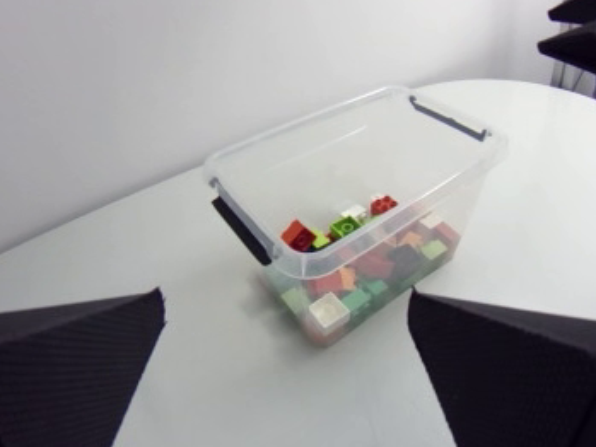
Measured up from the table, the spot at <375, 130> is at 12.9cm.
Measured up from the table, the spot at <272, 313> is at 0.0cm.
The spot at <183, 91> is 14.7cm above the table.
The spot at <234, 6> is 27.1cm above the table.
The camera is 37.8cm above the table.
